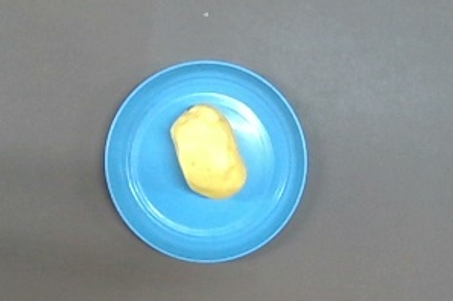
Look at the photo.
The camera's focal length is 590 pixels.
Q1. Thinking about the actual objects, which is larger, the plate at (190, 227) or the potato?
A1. plate

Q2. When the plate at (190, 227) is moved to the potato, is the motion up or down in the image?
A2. up

